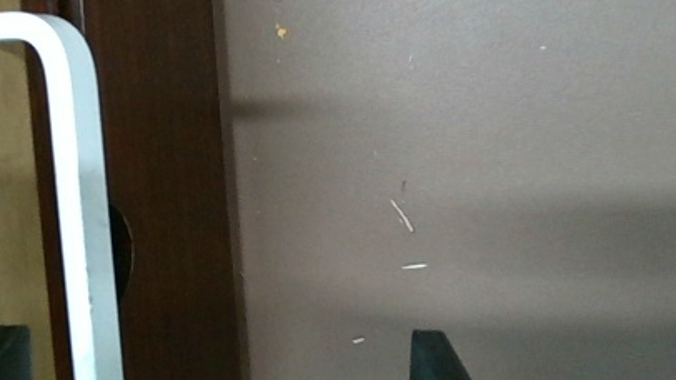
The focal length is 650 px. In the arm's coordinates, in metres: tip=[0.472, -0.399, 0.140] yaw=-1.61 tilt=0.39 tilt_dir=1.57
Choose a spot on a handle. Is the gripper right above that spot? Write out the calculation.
Handle: at (85, 262)
Spot straight below the gripper: (362, 201)
Gap right in the image ≈ -0.035 m
Gap up in the image ≈ 0.020 m, ignoring height (the point only appears below the landing spot because of the viewpoint)
Image right, in the arm's axes = (cos(yaw), sin(yaw)) = (cos(-1.61), sin(-1.61)) = (-0.039, -0.999)
Image up, in the arm's axes = (-sin(yaw), cos(yaw)) = (0.999, -0.039)
Move = gap right · image right + gap up · image up = -0.035 · (-0.039, -0.999) + 0.020 · (0.999, -0.039) = (0.021, 0.034) m
New position = tip + move = (0.472, -0.399) + (0.021, 0.034) = (0.493, -0.365) m
Distance to move = √(0.021² + 0.034²) = 0.040 m
Lined up (within 0.02 m)? 0.040 ≥ 0.02, so no
